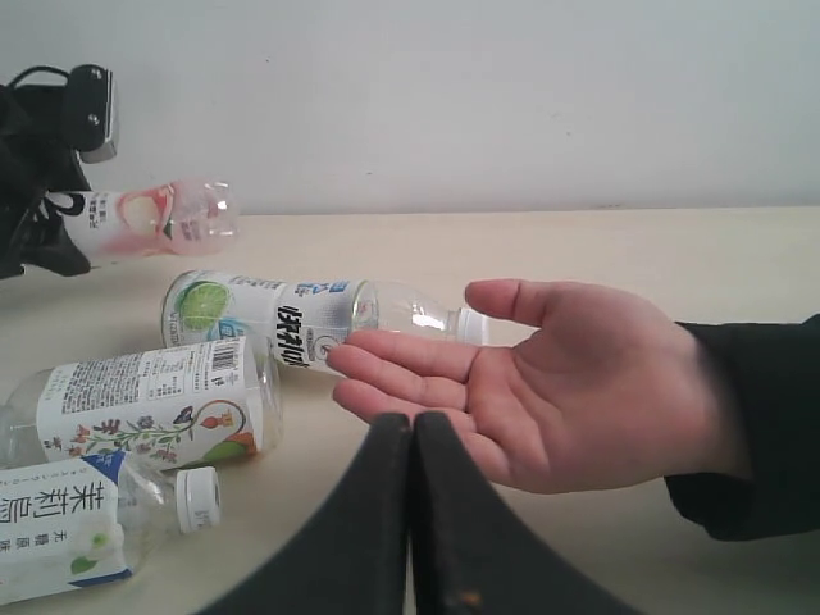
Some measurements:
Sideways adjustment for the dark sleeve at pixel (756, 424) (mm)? Right: 119 millimeters
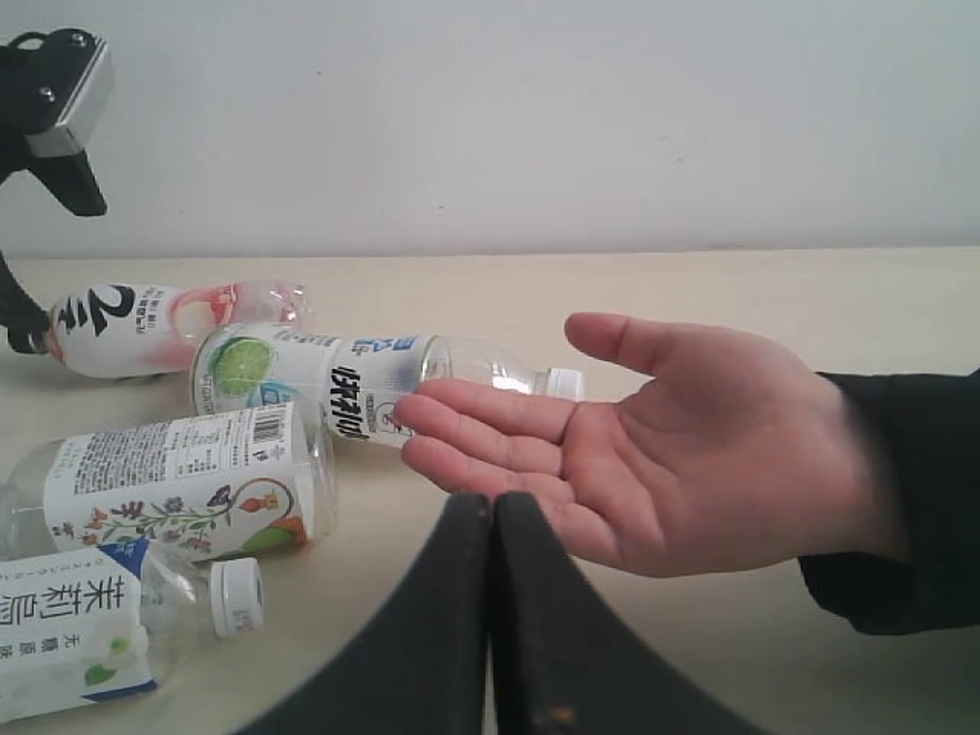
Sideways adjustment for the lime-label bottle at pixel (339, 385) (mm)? Left: 78 millimeters
